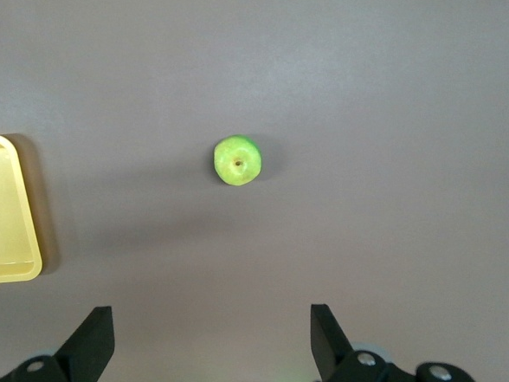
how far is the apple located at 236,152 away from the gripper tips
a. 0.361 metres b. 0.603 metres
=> a. 0.361 metres
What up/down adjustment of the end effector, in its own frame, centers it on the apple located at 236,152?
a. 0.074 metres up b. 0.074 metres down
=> a. 0.074 metres up
